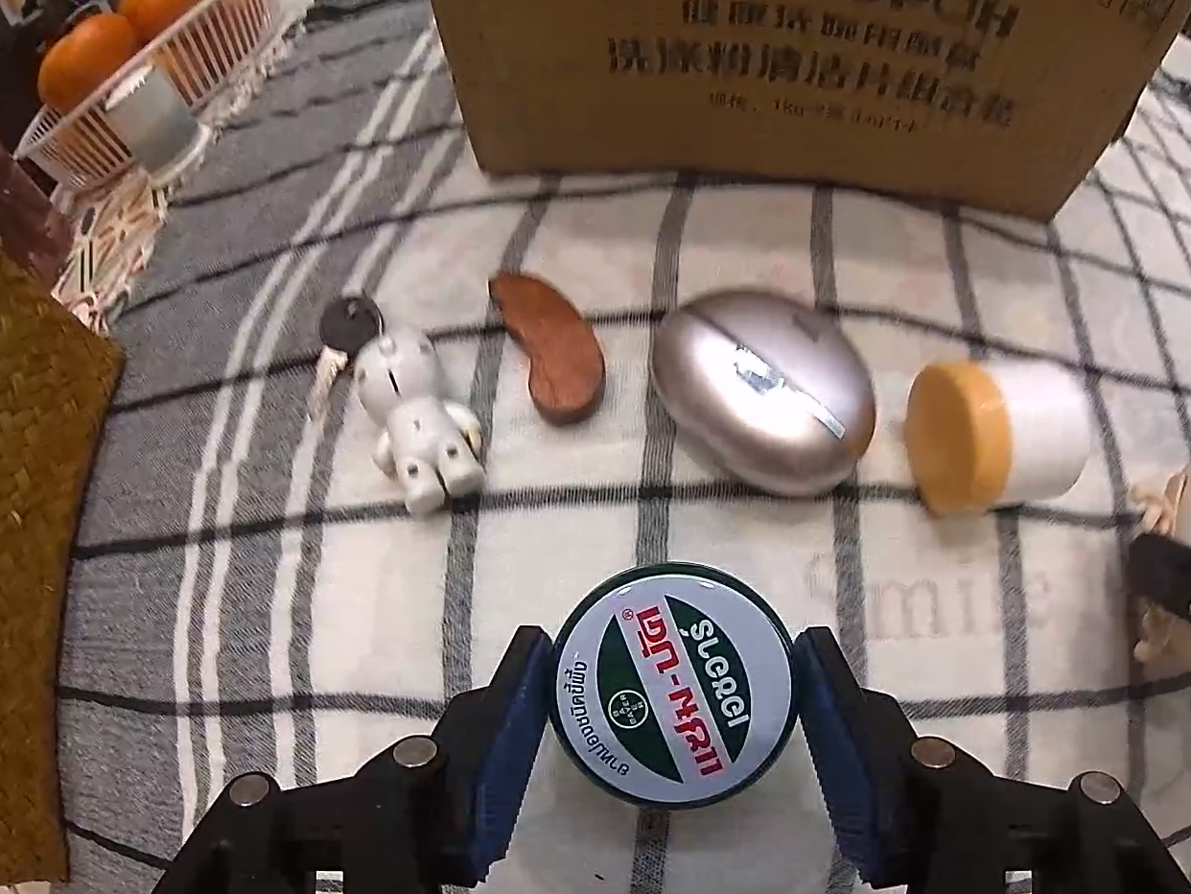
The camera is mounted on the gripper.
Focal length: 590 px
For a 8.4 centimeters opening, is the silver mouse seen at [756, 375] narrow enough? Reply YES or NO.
YES
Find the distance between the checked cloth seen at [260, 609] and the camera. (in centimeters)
14.6 centimeters
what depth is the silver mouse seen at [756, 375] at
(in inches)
5.4 inches
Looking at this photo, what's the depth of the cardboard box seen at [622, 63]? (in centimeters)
14.3 centimeters
